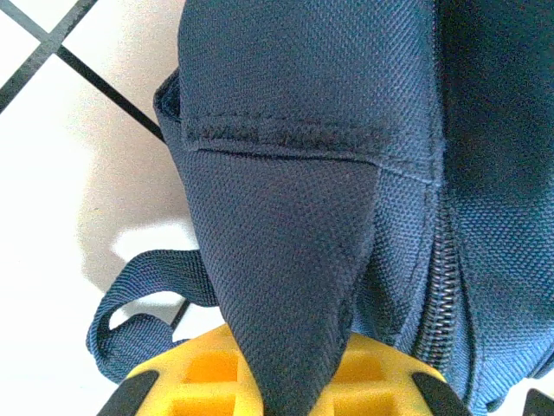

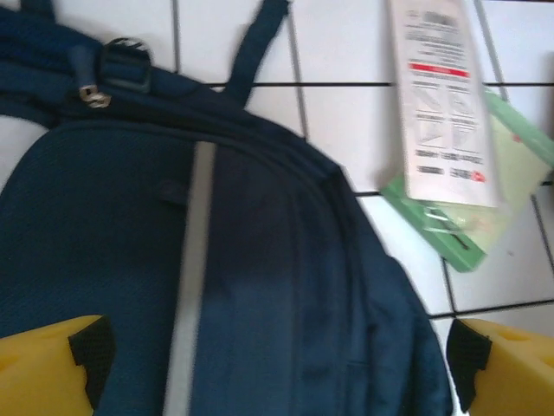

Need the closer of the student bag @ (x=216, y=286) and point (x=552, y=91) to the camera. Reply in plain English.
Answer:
The student bag @ (x=216, y=286) is the nearer one.
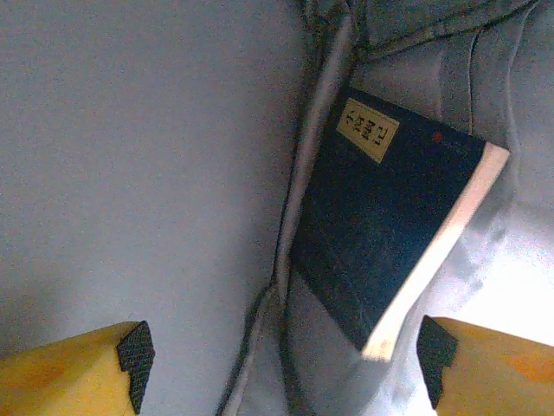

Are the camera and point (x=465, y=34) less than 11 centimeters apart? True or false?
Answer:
False.
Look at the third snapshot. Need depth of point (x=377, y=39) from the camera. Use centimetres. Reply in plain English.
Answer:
26.4 centimeters.
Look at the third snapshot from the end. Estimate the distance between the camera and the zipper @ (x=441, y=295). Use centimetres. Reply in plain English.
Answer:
7.3 centimeters.
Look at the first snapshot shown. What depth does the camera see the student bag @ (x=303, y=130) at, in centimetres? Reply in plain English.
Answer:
The student bag @ (x=303, y=130) sits about 6.2 centimeters away.
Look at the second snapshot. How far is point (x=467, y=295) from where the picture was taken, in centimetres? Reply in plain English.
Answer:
The camera is 26.9 centimeters from point (x=467, y=295).
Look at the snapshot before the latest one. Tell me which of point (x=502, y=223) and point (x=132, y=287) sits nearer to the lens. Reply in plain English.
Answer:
Point (x=132, y=287) is the nearer one.
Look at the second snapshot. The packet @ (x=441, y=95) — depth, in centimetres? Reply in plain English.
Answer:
28.5 centimeters or so.
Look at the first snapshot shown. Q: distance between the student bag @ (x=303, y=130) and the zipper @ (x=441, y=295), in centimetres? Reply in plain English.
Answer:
About 4.6 centimeters.
